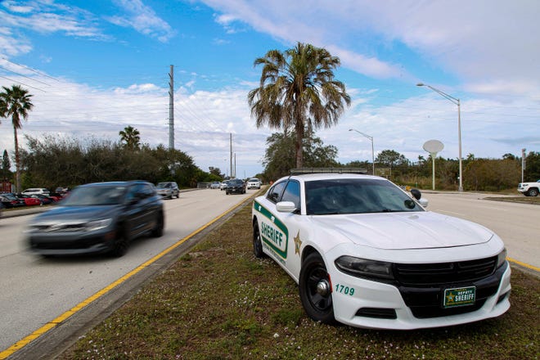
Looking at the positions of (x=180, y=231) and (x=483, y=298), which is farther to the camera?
(x=180, y=231)

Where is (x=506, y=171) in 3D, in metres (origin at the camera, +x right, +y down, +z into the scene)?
(26.56, -0.97, 39.12)

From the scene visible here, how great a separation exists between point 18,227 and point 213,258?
10.6 meters

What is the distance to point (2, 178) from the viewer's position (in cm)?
7906

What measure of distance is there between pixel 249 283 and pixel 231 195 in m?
27.2

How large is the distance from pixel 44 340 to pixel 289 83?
15.3 m

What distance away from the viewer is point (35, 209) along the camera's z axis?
21734 mm

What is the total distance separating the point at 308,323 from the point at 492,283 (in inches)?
65.3

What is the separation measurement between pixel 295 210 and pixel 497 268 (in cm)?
222

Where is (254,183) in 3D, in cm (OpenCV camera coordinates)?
(-226, 52, 4916)

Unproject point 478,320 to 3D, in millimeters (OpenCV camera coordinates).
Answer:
(1724, 1162, 2879)

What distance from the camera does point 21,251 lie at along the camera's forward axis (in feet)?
25.6

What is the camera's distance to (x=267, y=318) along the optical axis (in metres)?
3.60

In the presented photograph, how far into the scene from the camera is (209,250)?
7055 millimetres

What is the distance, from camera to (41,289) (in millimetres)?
5023

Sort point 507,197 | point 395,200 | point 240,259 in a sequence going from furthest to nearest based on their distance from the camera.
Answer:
point 507,197
point 240,259
point 395,200

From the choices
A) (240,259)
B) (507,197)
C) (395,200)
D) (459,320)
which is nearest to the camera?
(459,320)

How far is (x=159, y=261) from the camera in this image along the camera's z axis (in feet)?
21.3

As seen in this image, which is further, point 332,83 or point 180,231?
point 332,83

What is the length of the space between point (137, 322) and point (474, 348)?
10.3 ft

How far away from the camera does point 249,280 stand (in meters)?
4.90

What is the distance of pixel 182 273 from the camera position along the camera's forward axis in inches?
212

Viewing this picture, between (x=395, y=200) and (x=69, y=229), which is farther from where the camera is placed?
(x=69, y=229)
